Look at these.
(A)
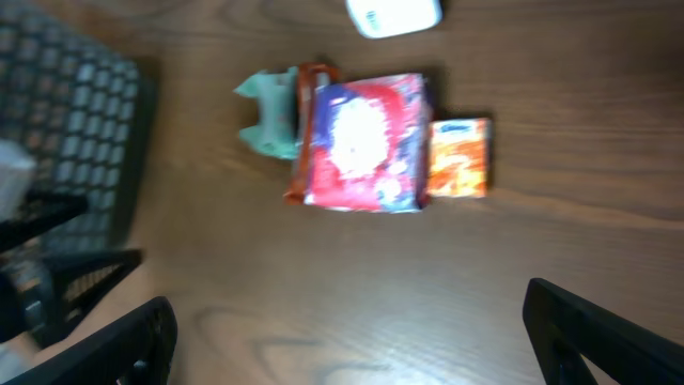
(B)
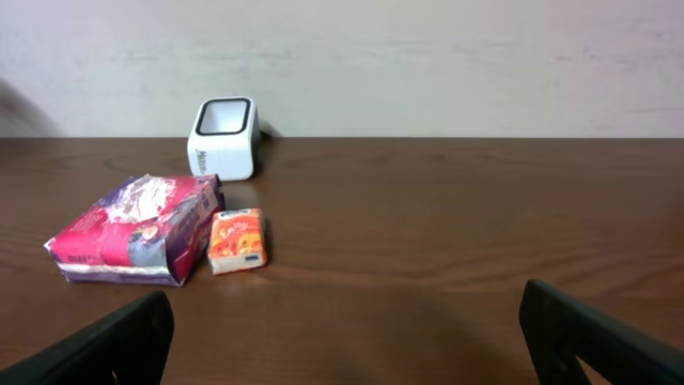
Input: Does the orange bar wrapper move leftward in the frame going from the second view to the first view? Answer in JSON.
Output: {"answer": "no"}
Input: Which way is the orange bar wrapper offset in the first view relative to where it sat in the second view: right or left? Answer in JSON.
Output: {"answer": "right"}
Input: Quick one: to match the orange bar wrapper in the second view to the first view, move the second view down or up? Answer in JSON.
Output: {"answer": "up"}
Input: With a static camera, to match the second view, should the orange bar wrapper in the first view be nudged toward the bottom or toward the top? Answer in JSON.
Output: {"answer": "toward the bottom"}
